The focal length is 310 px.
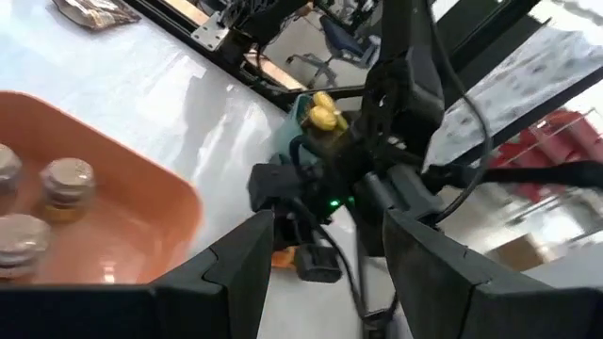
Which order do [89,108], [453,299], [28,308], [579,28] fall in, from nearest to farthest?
[28,308], [453,299], [89,108], [579,28]

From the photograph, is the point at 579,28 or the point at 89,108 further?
the point at 579,28

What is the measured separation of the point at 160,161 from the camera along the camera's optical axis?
1.326ft

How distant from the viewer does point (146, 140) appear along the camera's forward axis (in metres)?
0.41

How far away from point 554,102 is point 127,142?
8.416 ft

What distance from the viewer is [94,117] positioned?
382 mm

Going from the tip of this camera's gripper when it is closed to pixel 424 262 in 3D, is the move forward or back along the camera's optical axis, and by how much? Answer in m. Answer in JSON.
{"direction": "back", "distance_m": 0.033}

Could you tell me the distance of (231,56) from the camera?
62.3cm

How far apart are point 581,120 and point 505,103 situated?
1.82m

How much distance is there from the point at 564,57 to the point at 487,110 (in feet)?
1.83

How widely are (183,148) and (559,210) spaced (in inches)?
177.92

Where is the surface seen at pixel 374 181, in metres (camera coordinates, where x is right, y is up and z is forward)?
(0.065, -0.009, 0.281)

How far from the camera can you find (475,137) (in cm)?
242.0

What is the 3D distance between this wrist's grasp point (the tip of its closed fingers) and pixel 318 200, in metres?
0.22

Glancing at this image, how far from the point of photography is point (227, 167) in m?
0.47

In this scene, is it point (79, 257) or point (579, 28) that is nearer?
point (79, 257)

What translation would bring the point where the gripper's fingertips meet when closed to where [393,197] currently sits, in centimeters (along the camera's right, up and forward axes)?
(6.9, -0.3, 15.8)

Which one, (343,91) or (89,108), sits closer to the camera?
(89,108)

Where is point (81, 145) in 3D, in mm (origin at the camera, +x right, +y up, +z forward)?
(-211, 25, 287)

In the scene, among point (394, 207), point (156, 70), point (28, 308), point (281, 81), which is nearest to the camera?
point (28, 308)

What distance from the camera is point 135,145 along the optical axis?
0.40 metres

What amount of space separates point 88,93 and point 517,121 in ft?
8.38

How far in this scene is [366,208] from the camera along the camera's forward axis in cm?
28.2

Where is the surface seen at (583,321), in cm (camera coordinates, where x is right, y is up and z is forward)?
(3.6, -1.9, 3.9)

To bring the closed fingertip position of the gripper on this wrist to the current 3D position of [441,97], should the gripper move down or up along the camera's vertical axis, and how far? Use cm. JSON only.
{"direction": "up", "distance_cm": 8.8}

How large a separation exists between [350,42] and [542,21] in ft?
5.14

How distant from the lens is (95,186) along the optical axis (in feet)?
1.03
